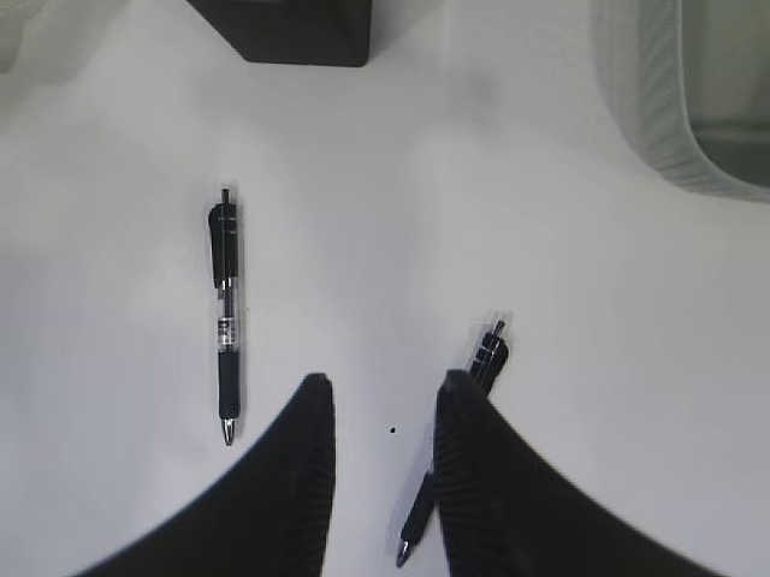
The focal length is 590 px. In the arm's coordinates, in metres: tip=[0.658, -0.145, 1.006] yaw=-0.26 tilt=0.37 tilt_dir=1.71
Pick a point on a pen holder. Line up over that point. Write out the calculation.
Pen holder: at (290, 29)
Where the gripper would land: (429, 277)
Error right in the image ≈ -0.067 m
Error up in the image ≈ 0.126 m
Image right, in the arm's axes = (cos(yaw), sin(yaw)) = (cos(-0.26), sin(-0.26)) = (0.966, -0.257)
Image up, in the arm's axes = (-sin(yaw), cos(yaw)) = (0.257, 0.966)
Move = error right × image right + error up × image up = -0.067 × (0.966, -0.257) + 0.126 × (0.257, 0.966) = (-0.032, 0.139) m
New position = tip + move = (0.658, -0.145) + (-0.032, 0.139) = (0.626, -0.006) m
Length of the move = √((-0.032)² + 0.139²) = 0.143 m
Already lined up (within 0.02 m)? 0.143 ≥ 0.02, so no
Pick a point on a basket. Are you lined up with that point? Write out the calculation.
Basket: at (662, 120)
Where the gripper would land: (429, 277)
Error right in the image ≈ 0.102 m
Error up in the image ≈ 0.077 m
Image right, in the arm's axes = (cos(yaw), sin(yaw)) = (cos(-0.26), sin(-0.26)) = (0.966, -0.257)
Image up, in the arm's axes = (-sin(yaw), cos(yaw)) = (0.257, 0.966)
Move = error right × image right + error up × image up = 0.102 × (0.966, -0.257) + 0.077 × (0.257, 0.966) = (0.118, 0.048) m
New position = tip + move = (0.658, -0.145) + (0.118, 0.048) = (0.776, -0.097) m
Length of the move = √(0.118² + 0.048²) = 0.127 m
Lined up (within 0.02 m)? 0.127 ≥ 0.02, so no
